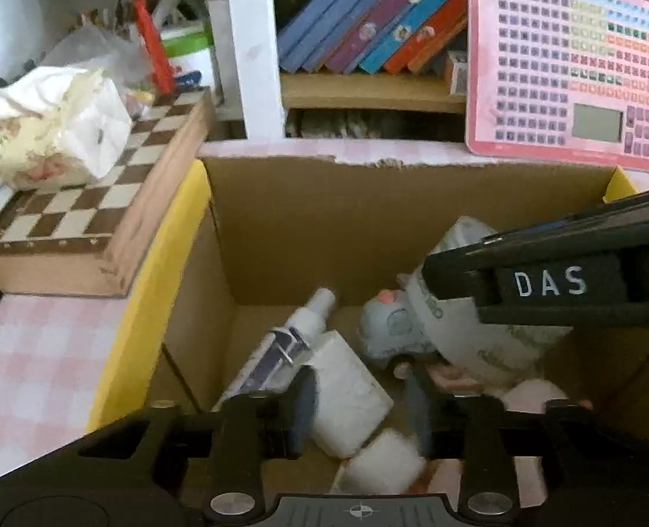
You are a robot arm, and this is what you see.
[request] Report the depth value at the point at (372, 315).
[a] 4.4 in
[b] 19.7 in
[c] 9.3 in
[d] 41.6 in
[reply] c
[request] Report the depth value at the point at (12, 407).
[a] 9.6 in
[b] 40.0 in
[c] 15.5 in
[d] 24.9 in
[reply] a
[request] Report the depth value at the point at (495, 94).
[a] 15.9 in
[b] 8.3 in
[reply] a
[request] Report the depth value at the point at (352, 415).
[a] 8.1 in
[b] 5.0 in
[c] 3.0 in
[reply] a
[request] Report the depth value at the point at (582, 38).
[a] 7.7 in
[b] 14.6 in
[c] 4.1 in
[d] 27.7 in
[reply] b
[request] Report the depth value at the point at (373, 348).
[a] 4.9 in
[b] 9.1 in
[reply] b
